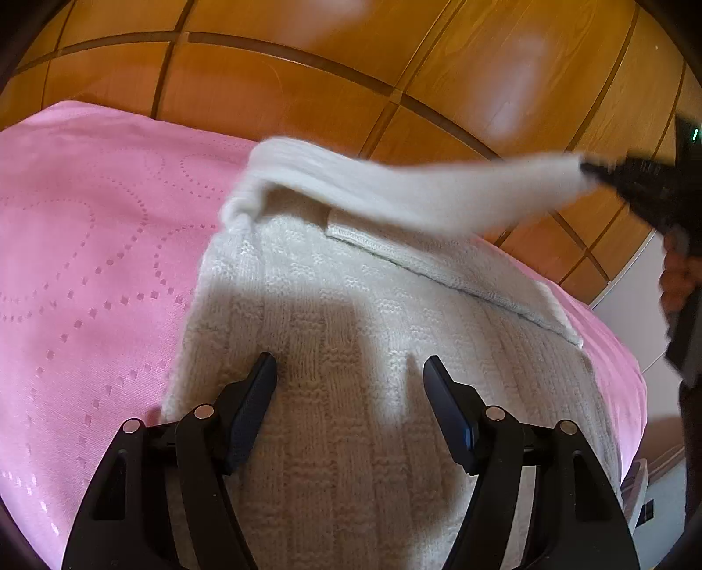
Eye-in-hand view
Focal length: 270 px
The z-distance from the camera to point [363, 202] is nineteen centimetres.
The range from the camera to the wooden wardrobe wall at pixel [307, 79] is thirty centimetres.
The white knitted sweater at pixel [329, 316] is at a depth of fifteen centimetres.
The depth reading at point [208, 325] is eleven centimetres.
